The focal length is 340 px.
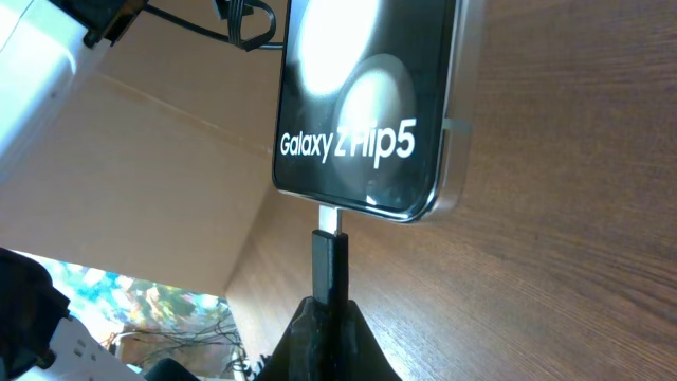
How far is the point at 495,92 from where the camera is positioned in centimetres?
39.6

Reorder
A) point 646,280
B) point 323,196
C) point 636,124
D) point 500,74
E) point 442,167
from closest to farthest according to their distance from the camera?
point 442,167, point 323,196, point 646,280, point 636,124, point 500,74

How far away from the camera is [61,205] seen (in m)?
0.72

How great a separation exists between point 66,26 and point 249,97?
0.69 m

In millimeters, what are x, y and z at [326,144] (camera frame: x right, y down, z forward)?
(-2, -12, 88)

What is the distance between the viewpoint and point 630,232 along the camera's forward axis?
0.806 feet

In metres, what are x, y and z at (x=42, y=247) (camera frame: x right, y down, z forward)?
(-0.624, 0.123, 0.724)

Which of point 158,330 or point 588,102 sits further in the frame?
point 158,330

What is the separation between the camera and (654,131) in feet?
0.84

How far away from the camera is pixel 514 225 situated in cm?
32.0

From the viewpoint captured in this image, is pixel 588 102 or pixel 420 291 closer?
pixel 588 102

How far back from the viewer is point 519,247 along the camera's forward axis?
309 mm

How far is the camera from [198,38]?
30.58 inches

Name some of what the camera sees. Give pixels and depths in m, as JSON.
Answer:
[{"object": "charger", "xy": [328, 259], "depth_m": 0.090}]

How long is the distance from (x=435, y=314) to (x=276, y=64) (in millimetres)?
721

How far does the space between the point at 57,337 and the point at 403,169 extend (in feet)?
1.03

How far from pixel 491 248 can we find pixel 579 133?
127 millimetres

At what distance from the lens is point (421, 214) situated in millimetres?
64
